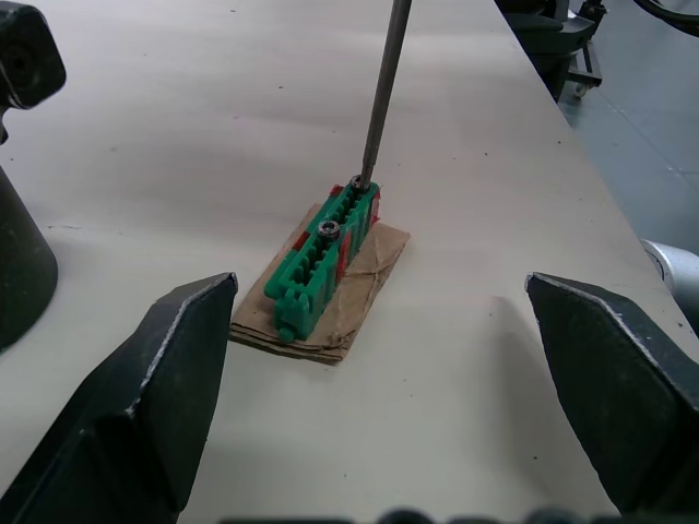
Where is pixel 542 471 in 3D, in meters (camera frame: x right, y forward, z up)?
(0.038, 0.083, -0.041)

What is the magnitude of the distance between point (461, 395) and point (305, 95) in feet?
0.439

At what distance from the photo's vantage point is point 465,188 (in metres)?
0.143

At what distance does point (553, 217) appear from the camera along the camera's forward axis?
13.7cm

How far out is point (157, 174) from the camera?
5.24 inches

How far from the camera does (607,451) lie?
0.229 feet

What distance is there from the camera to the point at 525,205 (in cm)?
14.0

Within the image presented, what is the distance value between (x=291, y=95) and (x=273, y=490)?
0.146 metres

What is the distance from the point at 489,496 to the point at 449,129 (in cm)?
13.1

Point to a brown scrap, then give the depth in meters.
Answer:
(369, 269), 0.110 meters

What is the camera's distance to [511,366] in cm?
9.8

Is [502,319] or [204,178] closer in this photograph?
[502,319]

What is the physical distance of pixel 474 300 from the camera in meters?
0.110

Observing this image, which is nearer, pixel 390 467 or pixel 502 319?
pixel 390 467

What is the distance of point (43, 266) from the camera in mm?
96

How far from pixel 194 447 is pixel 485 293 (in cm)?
7.7

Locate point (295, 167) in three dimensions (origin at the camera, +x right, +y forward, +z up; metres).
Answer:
(-0.018, 0.142, 0.030)
